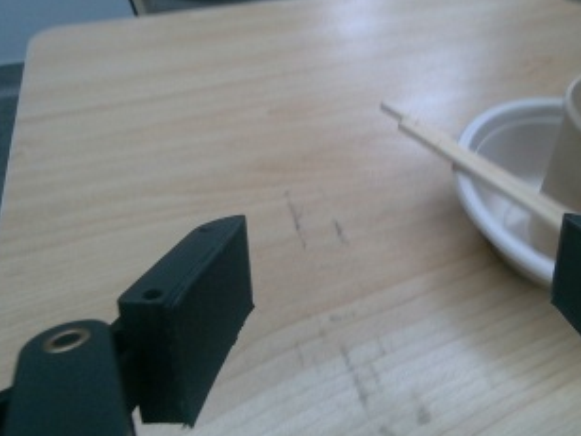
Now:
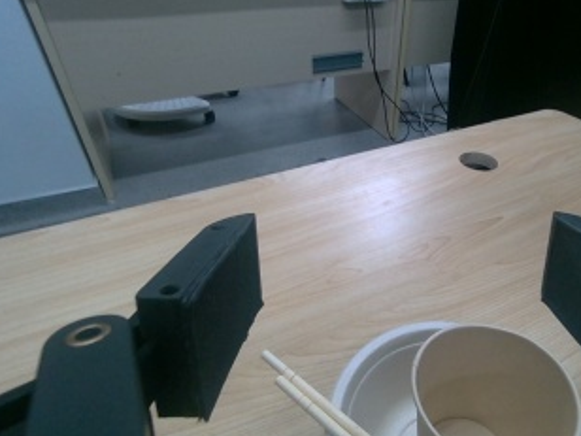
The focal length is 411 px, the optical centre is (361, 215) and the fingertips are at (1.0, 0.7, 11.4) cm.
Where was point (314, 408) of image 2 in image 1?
[442, 146]
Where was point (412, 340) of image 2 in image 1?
[530, 114]
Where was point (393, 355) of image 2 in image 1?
[512, 127]
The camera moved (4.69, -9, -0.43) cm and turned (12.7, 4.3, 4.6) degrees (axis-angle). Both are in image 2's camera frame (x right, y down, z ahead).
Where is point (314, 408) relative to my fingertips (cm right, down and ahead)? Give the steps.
In image 1: (442, 146)
Lens distortion: small
With the camera's turn undone = (442, 146) rotated by (-12.7, -4.3, -4.6) degrees = (407, 233)
Shift in y = 233 − 408 = -175 px
Pixels from centre = 233 − 215 = 18 px
Depth = (focal length × move down − pixels from centre × move ahead) / shift = (411 × (-9) − 18 × (-0.43)) / (-175) = (-3699 − (-7.74)) / (-175) = -3691.26 / (-175) = 21.1 cm
Right of the camera = (x − centre x) × depth / focal length = (314 − 361) × 21.1 / 411 = -2.4 cm
Down from the camera = (y − centre y) × depth / focal length = (408 − 215) × 21.1 / 411 = 9.9 cm
Offset = (right, down, depth) − fingertips = (-2.4, 9.9, 21.1) − (1.0, 0.7, 11.4) = (-3.4, 9.2, 9.7) cm
If I closed now, would that point be between the fingertips? no
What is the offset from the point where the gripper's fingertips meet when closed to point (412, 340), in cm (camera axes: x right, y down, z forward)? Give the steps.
In image 1: (530, 114)
Lens distortion: small
With the camera's turn undone = (530, 114) rotated by (-12.7, -4.3, -4.6) degrees = (486, 197)
Shift in y = 197 − 340 = -143 px
Pixels from centre = 197 − 215 = -18 px
Depth = (focal length × move down − pixels from centre × move ahead) / shift = (411 × (-9) − (-18) × (-0.43)) / (-143) = (-3699 − 7.74) / (-143) = -3706.74 / (-143) = 25.9 cm
Right of the camera = (x − centre x) × depth / focal length = (412 − 361) × 25.9 / 411 = 3.2 cm
Down from the camera = (y − centre y) × depth / focal length = (340 − 215) × 25.9 / 411 = 7.9 cm
Offset = (right, down, depth) − fingertips = (3.2, 7.9, 25.9) − (1.0, 0.7, 11.4) = (2.2, 7.2, 14.5) cm
If I closed now, would that point be between the fingertips? no
